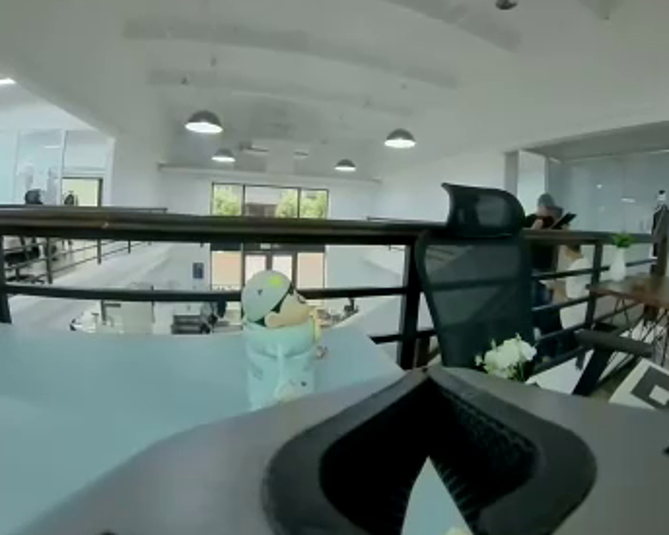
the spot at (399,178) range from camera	5.96 m.
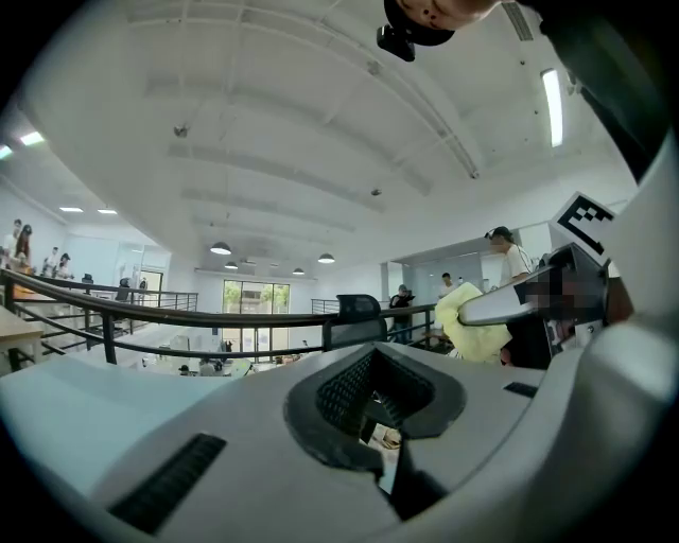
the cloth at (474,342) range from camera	0.12 m.
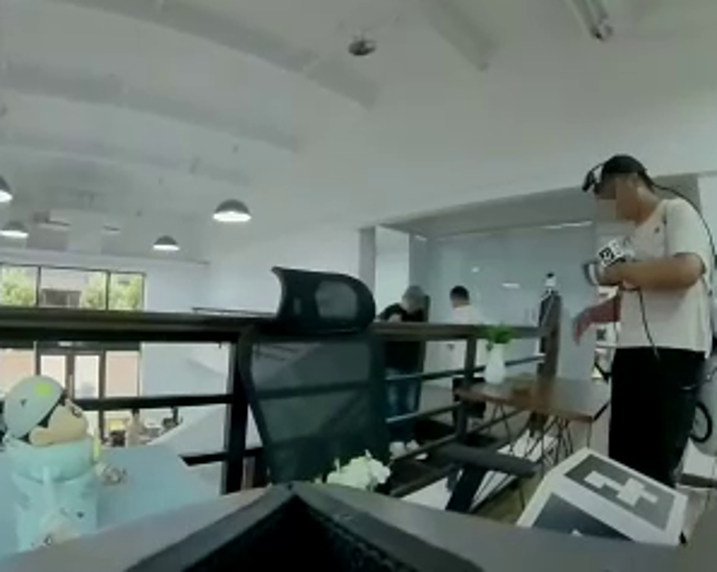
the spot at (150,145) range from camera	4.38 m.
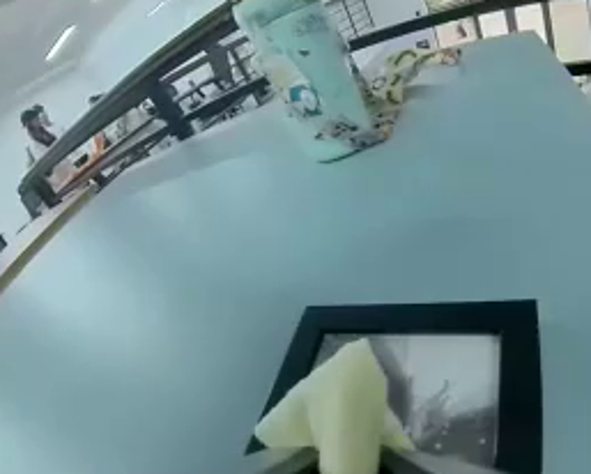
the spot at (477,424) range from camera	0.10 m.
